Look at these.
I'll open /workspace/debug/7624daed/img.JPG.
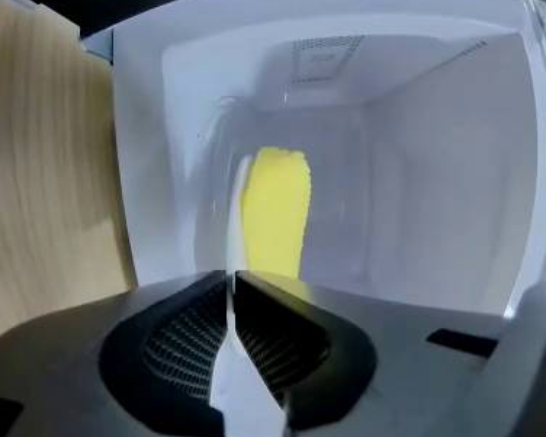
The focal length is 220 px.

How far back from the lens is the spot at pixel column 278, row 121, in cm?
It's about 26.9 centimetres away.
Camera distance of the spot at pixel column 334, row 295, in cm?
Roughly 8.2 centimetres from the viewpoint.
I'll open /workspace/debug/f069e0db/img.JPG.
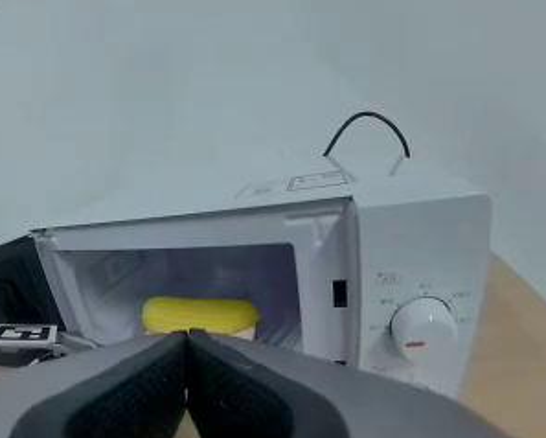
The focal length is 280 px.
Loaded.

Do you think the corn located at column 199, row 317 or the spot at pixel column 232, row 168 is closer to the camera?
It looks like the corn located at column 199, row 317 is nearer.
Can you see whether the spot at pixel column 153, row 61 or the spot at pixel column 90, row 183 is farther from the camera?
Probably the spot at pixel column 90, row 183.
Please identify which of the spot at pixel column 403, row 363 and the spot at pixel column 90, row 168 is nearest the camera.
The spot at pixel column 403, row 363.
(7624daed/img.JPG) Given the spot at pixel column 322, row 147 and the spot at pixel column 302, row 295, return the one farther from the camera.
Farther: the spot at pixel column 322, row 147
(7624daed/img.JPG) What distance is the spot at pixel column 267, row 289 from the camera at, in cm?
Looks like 9.0 centimetres.
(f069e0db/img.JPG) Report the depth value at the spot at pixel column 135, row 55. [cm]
It's 64.3 centimetres away.
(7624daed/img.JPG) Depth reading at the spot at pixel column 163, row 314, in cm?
The depth is 6.6 centimetres.
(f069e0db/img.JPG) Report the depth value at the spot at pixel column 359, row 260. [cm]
Maybe 16.5 centimetres.
